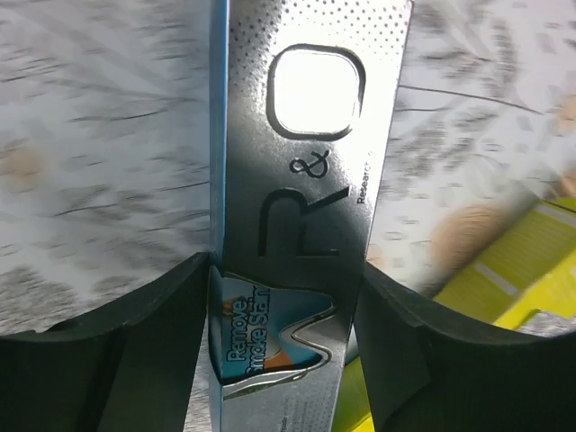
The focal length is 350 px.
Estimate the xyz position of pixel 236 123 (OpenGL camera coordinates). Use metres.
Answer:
(-0.011, 0.025, -0.091)

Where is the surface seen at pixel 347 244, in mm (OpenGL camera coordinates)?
(21, -8, -111)

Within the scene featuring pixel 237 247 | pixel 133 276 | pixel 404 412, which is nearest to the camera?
pixel 404 412

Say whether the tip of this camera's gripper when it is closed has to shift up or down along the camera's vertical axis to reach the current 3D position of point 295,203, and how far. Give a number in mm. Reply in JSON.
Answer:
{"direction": "up", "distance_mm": 22}

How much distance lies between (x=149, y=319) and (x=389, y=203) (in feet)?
0.362

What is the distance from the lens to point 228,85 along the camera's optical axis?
8.7 cm

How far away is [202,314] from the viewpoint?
13.6 cm

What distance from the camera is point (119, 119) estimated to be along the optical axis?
0.122m

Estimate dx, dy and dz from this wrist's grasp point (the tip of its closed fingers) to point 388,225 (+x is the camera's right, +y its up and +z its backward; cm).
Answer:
(5.0, 1.5, -0.9)

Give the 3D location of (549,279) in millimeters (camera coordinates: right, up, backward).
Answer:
(111, -25, -144)

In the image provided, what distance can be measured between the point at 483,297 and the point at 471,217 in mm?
37

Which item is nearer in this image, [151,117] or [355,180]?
[355,180]

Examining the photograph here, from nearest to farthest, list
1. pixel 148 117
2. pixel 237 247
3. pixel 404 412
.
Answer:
pixel 404 412
pixel 237 247
pixel 148 117

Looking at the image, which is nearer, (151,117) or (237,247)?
(237,247)

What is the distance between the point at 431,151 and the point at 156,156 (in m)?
0.111

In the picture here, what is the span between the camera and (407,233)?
0.162 m

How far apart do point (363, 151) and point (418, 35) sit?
0.061 m

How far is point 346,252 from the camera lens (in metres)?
0.112

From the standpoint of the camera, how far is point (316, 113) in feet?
0.307

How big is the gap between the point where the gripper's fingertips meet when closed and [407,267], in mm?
66

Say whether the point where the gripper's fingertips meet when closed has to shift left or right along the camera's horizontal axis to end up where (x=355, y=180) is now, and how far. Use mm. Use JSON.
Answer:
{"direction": "right", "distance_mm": 23}

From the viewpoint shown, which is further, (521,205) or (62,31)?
(521,205)

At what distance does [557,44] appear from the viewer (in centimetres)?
13.7

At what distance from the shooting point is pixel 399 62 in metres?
0.094

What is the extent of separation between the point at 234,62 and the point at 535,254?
0.149 m

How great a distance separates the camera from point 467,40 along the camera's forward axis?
0.429 feet

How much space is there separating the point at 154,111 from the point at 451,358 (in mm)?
115
